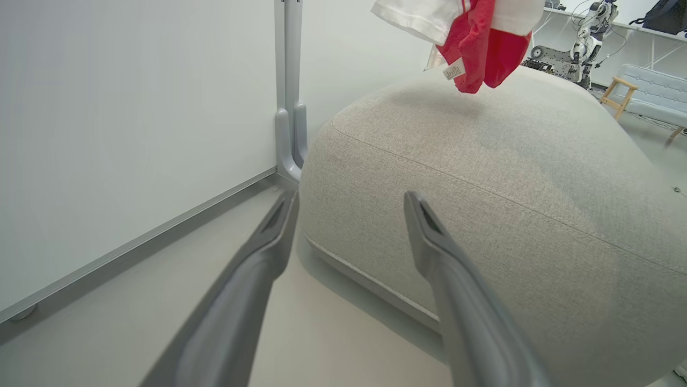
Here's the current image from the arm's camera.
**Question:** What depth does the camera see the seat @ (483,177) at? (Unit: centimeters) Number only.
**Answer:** 32.2

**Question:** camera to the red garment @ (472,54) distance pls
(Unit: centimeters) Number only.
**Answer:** 34.8

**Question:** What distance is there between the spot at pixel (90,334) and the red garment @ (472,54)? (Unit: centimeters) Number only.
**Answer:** 73.2

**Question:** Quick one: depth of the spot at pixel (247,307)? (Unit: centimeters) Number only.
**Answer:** 6.4

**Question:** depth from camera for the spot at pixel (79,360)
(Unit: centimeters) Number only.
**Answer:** 37.3

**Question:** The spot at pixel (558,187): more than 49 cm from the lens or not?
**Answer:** Nope.

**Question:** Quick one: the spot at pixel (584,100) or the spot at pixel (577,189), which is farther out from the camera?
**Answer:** spot at pixel (584,100)

